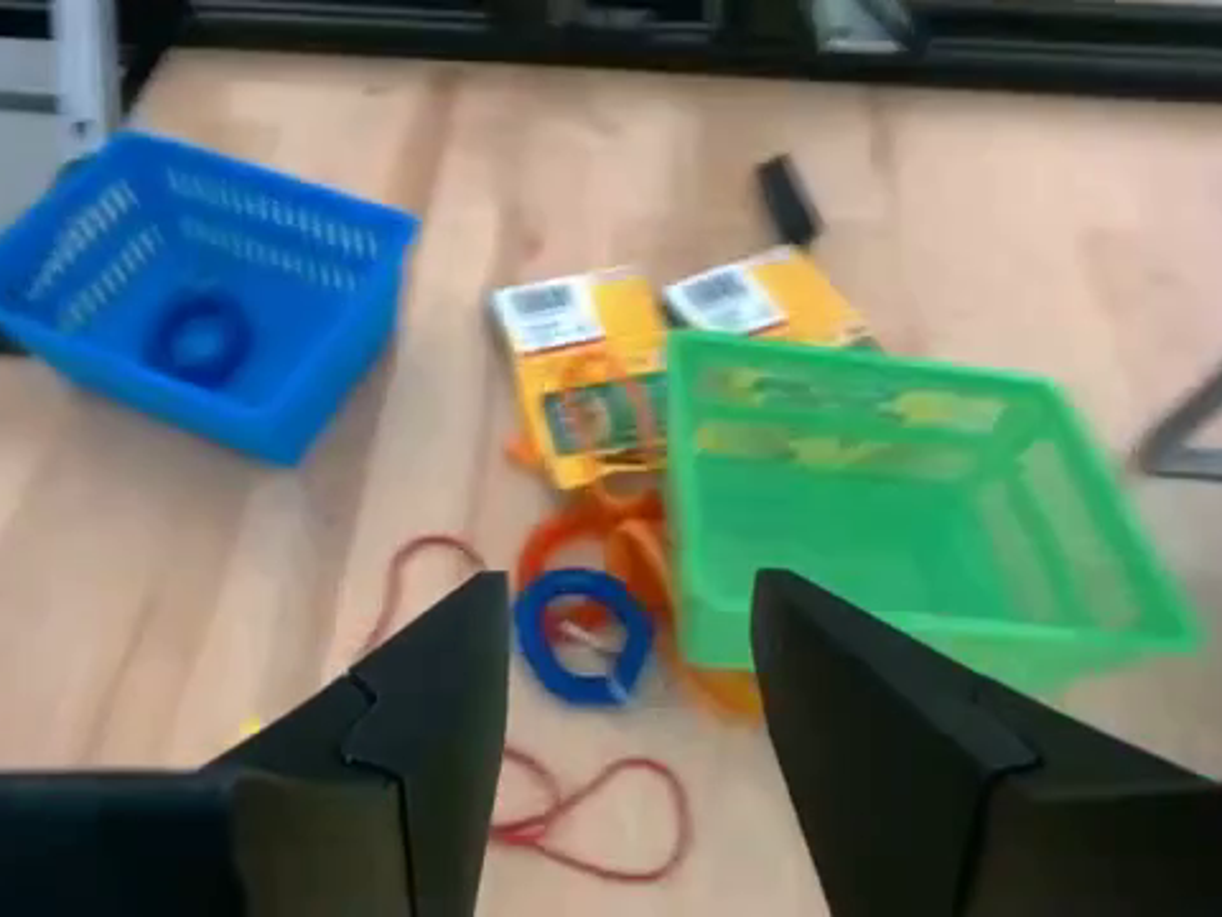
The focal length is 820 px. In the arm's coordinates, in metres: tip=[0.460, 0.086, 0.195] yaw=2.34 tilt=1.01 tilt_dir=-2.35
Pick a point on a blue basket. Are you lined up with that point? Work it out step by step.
Blue basket: pixel (192, 278)
Where the gripper would land if it went straight down: (601, 875)
Error right in the picture ≈ -0.189 m
Error up in the picture ≈ 0.256 m
Picture right, in the arm's axes = (cos(yaw), sin(yaw)) = (cos(2.34), sin(2.34)) = (-0.696, 0.718)
Picture up, in the arm's axes = (-sin(yaw), cos(yaw)) = (-0.718, -0.696)
Move = error right × picture right + error up × picture up = -0.189 × (-0.696, 0.718) + 0.256 × (-0.718, -0.696) = (-0.052, -0.314) m
Goal = tip + move = (0.460, 0.086) + (-0.052, -0.314) = (0.408, -0.228) m
Distance to move = √((-0.052)² + (-0.314)²) = 0.318 m
Lined up (within 0.02 m)? 0.318 ≥ 0.02, so no
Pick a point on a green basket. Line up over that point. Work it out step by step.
Green basket: pixel (892, 475)
Where the gripper would land if it went straight down: (601, 875)
Error right in the picture ≈ 0.122 m
Error up in the picture ≈ 0.145 m
Picture right, in the arm's axes = (cos(yaw), sin(yaw)) = (cos(2.34), sin(2.34)) = (-0.696, 0.718)
Picture up, in the arm's axes = (-sin(yaw), cos(yaw)) = (-0.718, -0.696)
Move = error right × picture right + error up × picture up = 0.122 × (-0.696, 0.718) + 0.145 × (-0.718, -0.696) = (-0.189, -0.013) m
Goal = tip + move = (0.460, 0.086) + (-0.189, -0.013) = (0.271, 0.073) m
Distance to move = √((-0.189)² + (-0.013)²) = 0.189 m
Lined up to begin with (within 0.02 m)? 0.189 ≥ 0.02, so no
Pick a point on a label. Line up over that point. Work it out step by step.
Label: pixel (548, 309)
Where the gripper would land if it went straight down: (601, 875)
Error right in the picture ≈ -0.017 m
Error up in the picture ≈ 0.228 m
Picture right, in the arm's axes = (cos(yaw), sin(yaw)) = (cos(2.34), sin(2.34)) = (-0.696, 0.718)
Picture up, in the arm's axes = (-sin(yaw), cos(yaw)) = (-0.718, -0.696)
Move = error right × picture right + error up × picture up = -0.017 × (-0.696, 0.718) + 0.228 × (-0.718, -0.696) = (-0.152, -0.171) m
Goal = tip + move = (0.460, 0.086) + (-0.152, -0.171) = (0.308, -0.085) m
Distance to move = √((-0.152)² + (-0.171)²) = 0.229 m
Lined up to begin with (within 0.02 m)? 0.229 ≥ 0.02, so no
